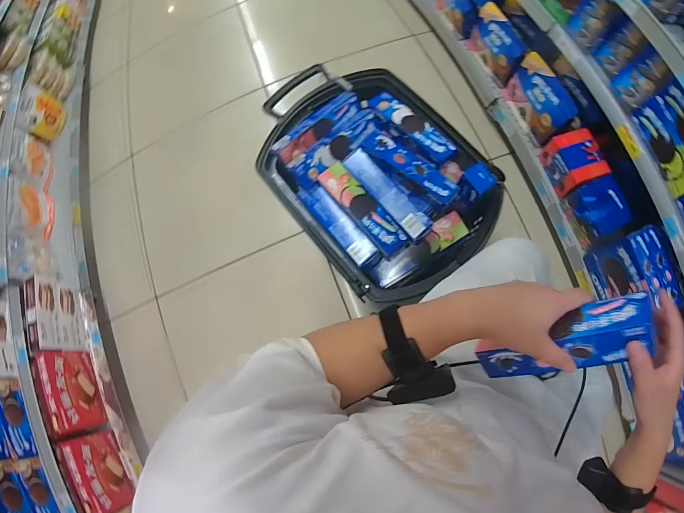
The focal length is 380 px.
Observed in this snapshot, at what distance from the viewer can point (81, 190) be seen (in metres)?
1.350

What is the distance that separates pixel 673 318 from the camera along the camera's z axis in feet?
0.863

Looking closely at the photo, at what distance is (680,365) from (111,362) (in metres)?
1.569

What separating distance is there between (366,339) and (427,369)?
0.234 ft

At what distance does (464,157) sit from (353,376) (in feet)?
1.862

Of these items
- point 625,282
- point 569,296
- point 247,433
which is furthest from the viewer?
point 625,282

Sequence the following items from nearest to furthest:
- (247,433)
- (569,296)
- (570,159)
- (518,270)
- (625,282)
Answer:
(247,433) → (569,296) → (518,270) → (625,282) → (570,159)

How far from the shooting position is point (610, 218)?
2.643ft

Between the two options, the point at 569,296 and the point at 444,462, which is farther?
the point at 569,296

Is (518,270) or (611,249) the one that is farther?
(611,249)

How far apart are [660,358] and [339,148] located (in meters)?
0.671

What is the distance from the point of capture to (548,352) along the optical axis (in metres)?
0.339

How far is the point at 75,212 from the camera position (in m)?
1.269

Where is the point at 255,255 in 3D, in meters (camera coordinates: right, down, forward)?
(-0.296, -0.006, 1.280)

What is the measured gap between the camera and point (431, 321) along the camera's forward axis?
0.350 m

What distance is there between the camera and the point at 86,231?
131.9cm

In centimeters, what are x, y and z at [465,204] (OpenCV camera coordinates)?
(25.5, -11.1, 75.5)

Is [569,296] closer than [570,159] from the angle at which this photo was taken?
Yes

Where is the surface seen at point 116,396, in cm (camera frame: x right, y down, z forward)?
(-83.1, 49.0, 113.1)

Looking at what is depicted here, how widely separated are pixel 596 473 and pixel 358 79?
2.821 feet

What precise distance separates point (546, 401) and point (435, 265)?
13.56 inches

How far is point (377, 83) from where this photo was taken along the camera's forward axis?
2.695 ft

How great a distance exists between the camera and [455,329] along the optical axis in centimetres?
35.0
